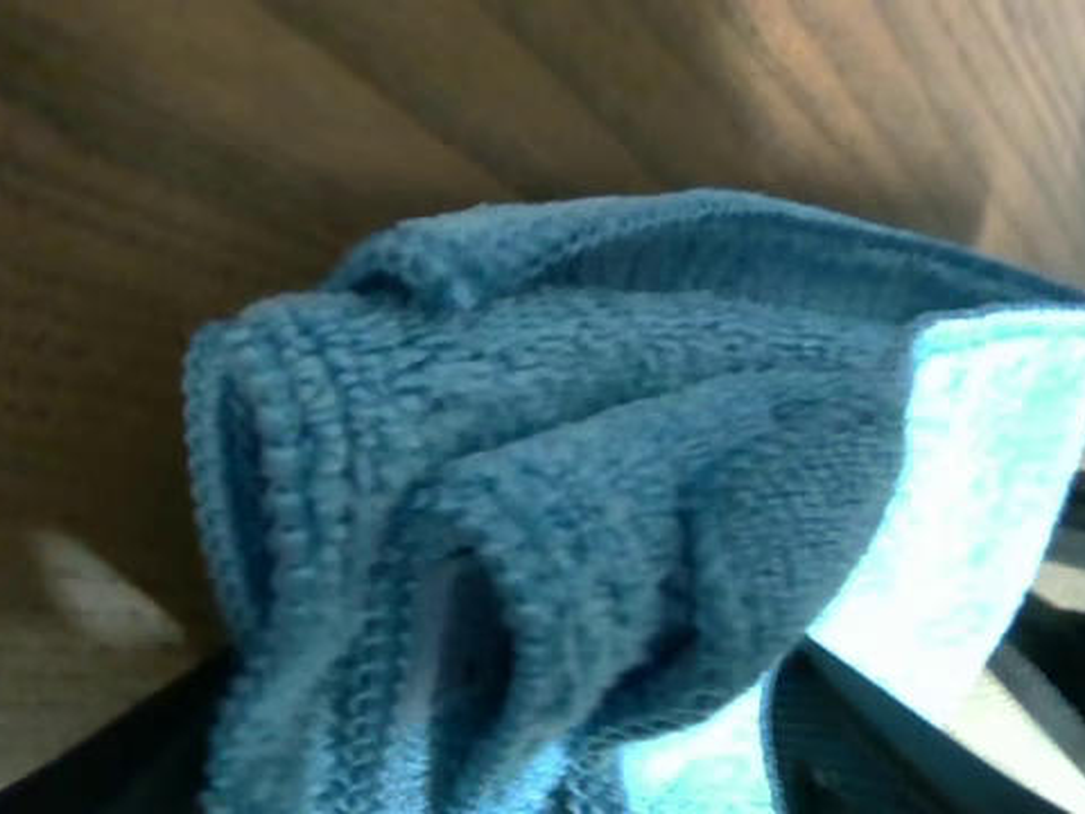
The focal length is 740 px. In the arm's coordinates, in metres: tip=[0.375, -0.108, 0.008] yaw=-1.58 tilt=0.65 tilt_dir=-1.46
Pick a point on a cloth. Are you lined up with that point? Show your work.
Cloth: pixel (667, 403)
Where the gripper would land if lowered straight down: (512, 667)
Error right in the image ≈ 0.014 m
Error up in the image ≈ 0.037 m
Image right, in the arm's axes = (cos(yaw), sin(yaw)) = (cos(-1.58), sin(-1.58)) = (-0.009, -1.000)
Image up, in the arm's axes = (-sin(yaw), cos(yaw)) = (1.000, -0.009)
Move = error right * image right + error up * image up = 0.014 * (-0.009, -1.000) + 0.037 * (1.000, -0.009) = (0.037, -0.014) m
New position = tip + move = (0.375, -0.108) + (0.037, -0.014) = (0.412, -0.122) m
Length of the move = sqrt(0.037^2 + (-0.014)^2) = 0.040 m
Lined up (within 0.02 m)? 0.040 >= 0.02, so no
